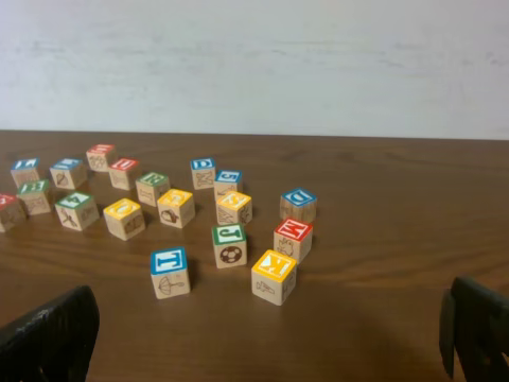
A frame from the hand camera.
[request] Give the true size of the blue-lettered cube at (x=169, y=274) along its longest axis.
[reply] 41 mm.
[request] In the real world, how wide is the blue-lettered cube at (x=169, y=274)?
[reply] 29 mm.
